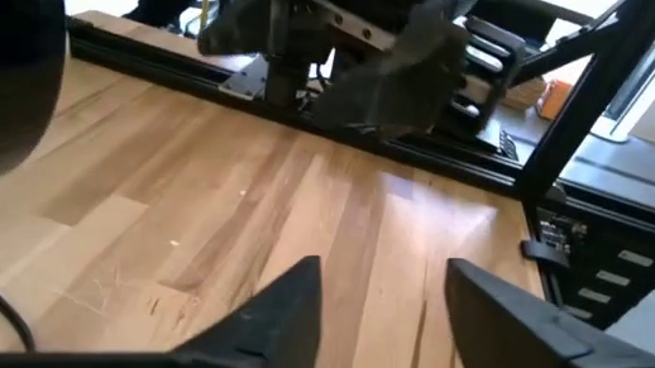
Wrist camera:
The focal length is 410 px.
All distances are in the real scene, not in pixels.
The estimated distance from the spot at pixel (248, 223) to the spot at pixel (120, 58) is 14 in.
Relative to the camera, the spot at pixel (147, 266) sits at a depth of 14 in.
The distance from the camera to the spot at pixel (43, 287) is 12 in.
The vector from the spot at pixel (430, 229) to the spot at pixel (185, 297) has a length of 11 in.
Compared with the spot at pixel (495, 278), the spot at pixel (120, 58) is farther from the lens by 20 in.
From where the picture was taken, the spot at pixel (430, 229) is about 19 in away.
